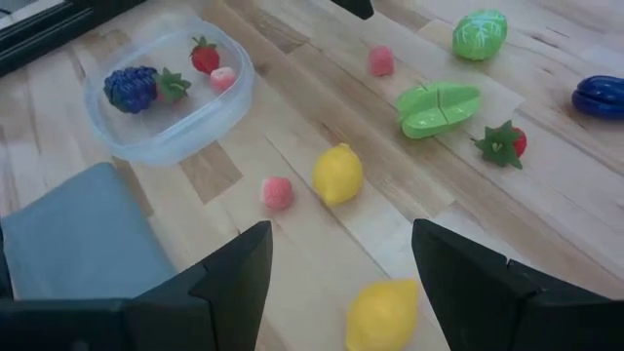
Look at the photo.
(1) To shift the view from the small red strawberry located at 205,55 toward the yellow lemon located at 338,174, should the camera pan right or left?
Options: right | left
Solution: right
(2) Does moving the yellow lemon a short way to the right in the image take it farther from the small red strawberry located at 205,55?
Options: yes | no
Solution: yes
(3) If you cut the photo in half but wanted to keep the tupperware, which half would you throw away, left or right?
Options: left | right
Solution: right
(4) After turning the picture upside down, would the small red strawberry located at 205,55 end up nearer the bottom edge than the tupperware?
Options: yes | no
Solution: yes
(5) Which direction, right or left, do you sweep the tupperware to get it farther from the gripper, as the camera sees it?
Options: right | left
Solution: left
